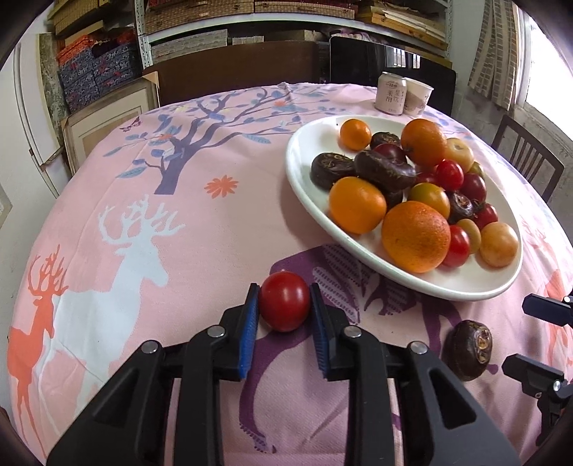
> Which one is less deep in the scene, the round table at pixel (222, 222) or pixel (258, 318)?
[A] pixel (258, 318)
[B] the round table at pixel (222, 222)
A
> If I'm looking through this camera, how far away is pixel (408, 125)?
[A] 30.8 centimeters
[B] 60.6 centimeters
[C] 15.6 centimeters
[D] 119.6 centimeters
C
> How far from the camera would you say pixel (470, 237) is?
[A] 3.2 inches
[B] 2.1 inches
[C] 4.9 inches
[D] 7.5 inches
C
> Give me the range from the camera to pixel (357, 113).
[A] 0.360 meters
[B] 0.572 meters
A
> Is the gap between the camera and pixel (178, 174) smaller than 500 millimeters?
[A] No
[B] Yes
B
